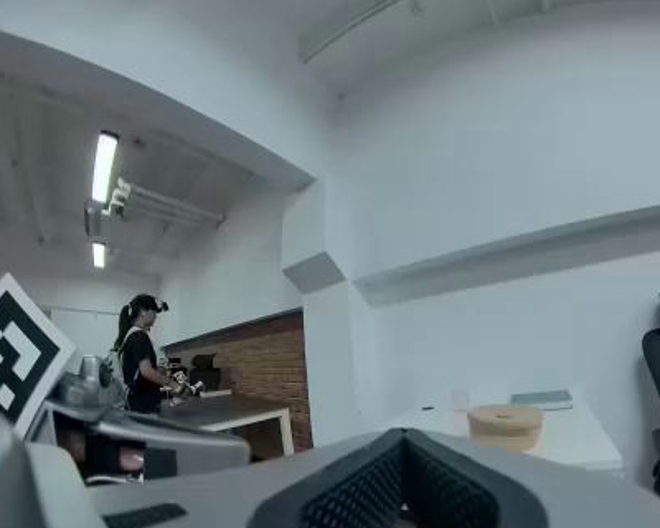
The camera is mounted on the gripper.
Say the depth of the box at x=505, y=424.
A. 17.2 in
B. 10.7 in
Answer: A. 17.2 in
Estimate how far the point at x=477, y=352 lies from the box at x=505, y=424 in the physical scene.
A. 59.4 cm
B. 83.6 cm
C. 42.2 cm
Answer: A. 59.4 cm
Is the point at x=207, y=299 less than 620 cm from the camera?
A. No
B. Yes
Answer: B. Yes
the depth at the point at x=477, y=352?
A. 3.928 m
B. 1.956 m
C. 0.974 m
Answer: C. 0.974 m
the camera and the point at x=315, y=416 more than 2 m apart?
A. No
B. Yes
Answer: A. No
